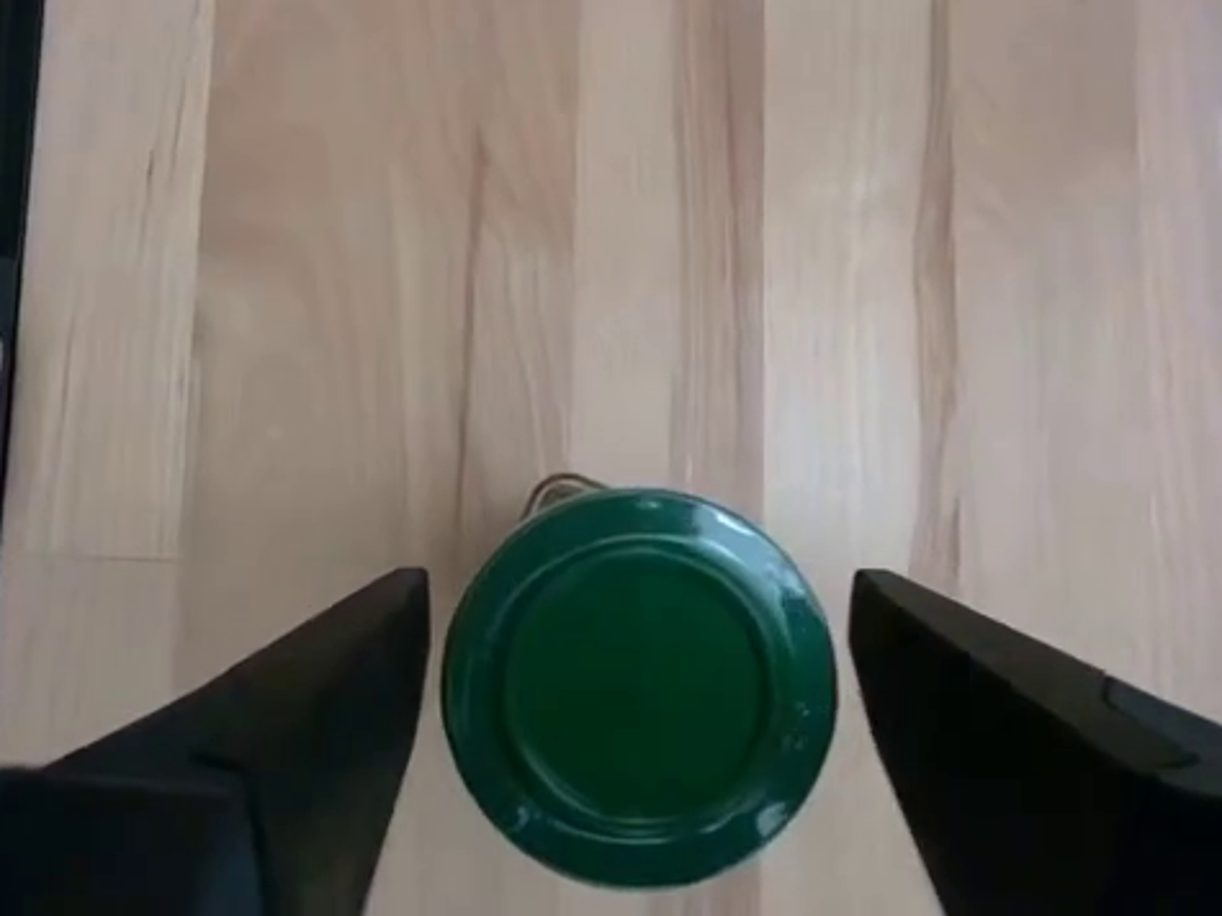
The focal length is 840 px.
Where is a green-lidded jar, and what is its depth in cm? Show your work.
Position in the image: (641, 685)
Edges: (550, 866), (727, 511)
Size in the image = sqrt((727 - 550)^2 + (866 - 511)^2) = 397 px
Real size: about 4.4 cm
Distance from the camera = focal length * real size / size in the image = 840 * 4.4 / 397 = 9.3 cm
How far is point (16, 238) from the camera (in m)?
0.21
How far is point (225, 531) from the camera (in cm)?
20.1
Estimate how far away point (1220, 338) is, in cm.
20.4
